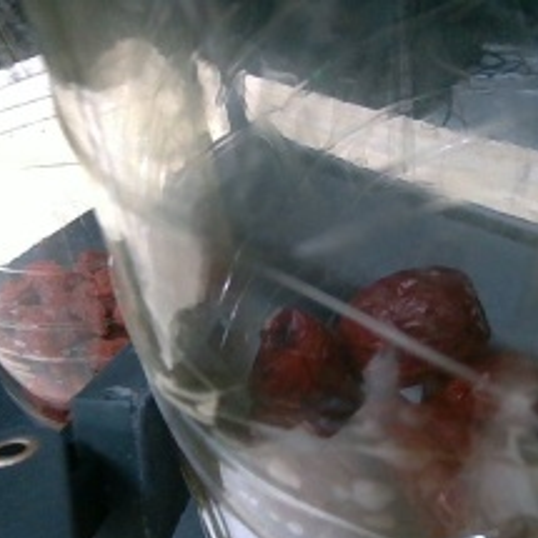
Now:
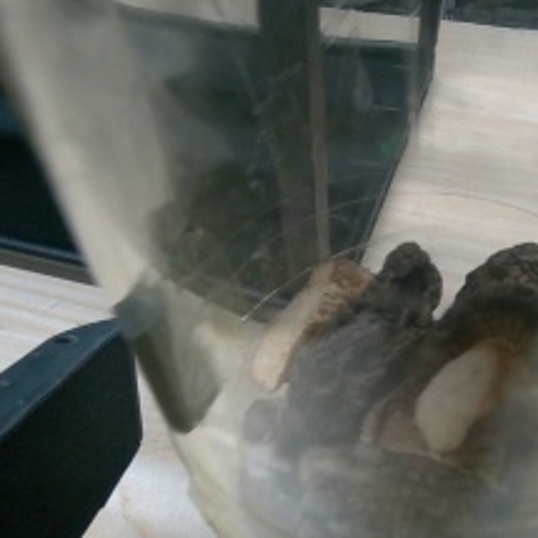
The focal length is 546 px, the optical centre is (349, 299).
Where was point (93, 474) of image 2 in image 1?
on the gripper
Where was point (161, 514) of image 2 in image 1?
out of view
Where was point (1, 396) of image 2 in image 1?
on the gripper
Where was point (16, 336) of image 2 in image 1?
out of view
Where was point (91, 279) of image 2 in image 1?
out of view
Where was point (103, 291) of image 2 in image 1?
out of view
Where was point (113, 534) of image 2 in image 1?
out of view
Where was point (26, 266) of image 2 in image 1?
out of view
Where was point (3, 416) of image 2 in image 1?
on the gripper
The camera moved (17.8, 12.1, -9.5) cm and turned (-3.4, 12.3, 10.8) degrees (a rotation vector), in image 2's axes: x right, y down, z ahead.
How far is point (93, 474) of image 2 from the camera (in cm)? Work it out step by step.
Same point in image 1: it moves with the camera, so can't triangulate
Estimated depth ~ 7.5 cm
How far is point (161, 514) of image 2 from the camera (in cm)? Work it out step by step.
Same point in image 1: out of view, so can't triangulate
Estimated depth ~ 14.1 cm
